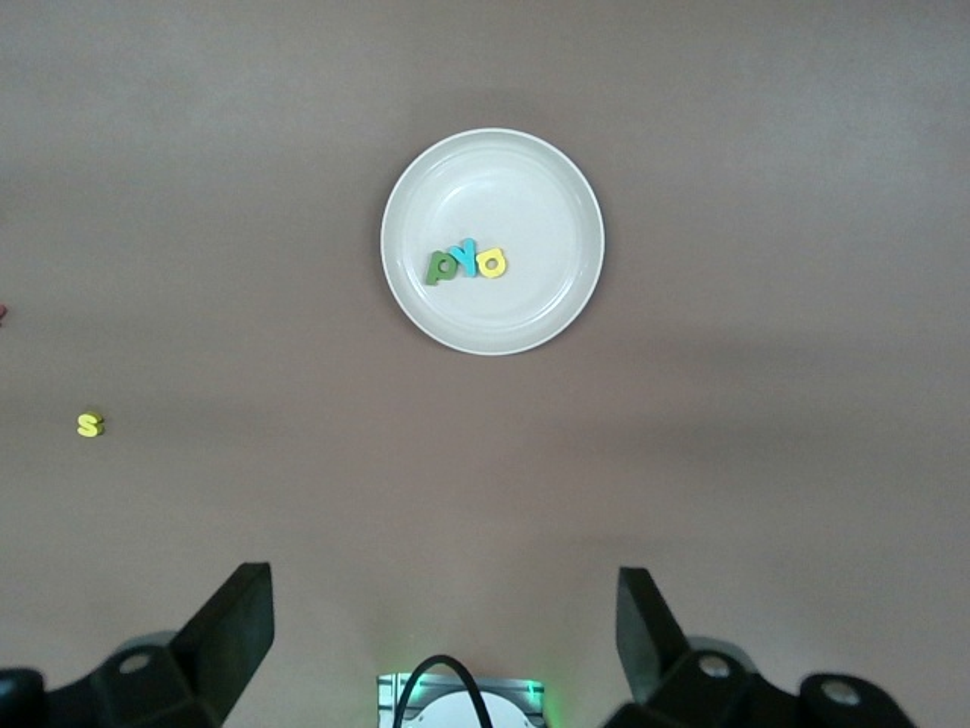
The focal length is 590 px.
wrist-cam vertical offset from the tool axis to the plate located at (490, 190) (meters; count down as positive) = -0.174
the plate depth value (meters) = 0.524
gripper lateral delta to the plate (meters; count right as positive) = 0.016
